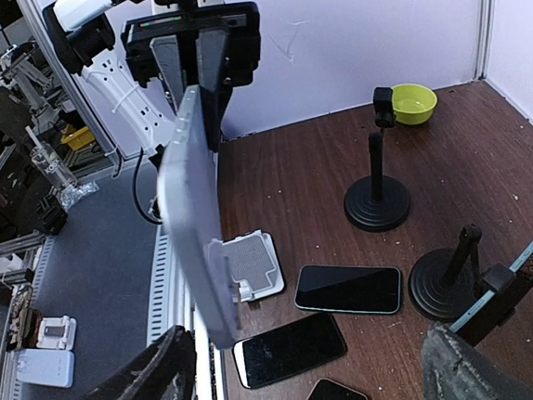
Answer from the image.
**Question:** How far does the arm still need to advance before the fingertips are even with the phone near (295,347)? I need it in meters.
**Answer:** 0.191

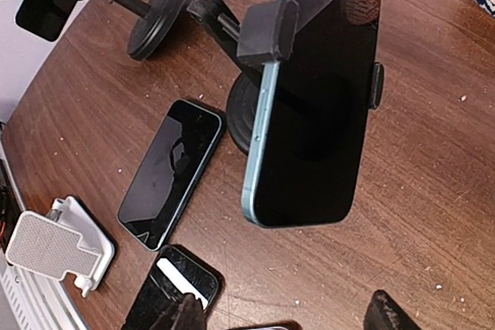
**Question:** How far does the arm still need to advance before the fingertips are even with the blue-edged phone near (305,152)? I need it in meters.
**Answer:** 0.063

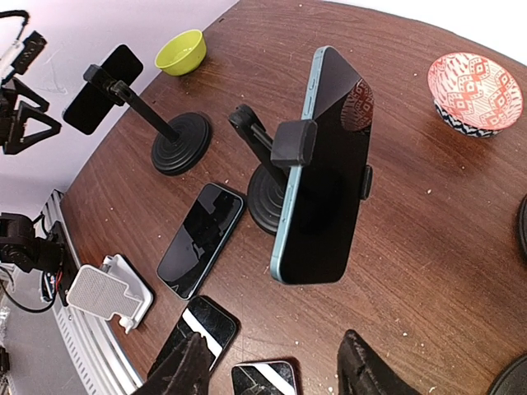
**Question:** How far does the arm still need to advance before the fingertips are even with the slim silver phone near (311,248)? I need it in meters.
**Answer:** 0.067

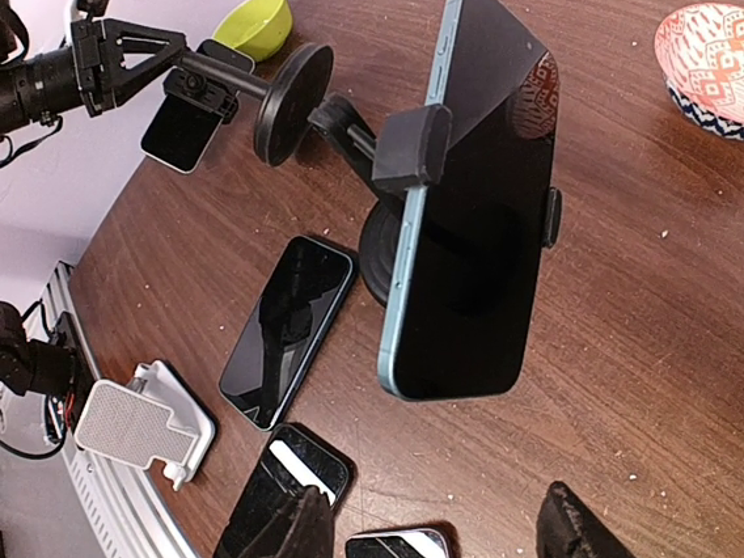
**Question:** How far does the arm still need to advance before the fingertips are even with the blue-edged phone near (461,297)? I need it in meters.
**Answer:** 0.064

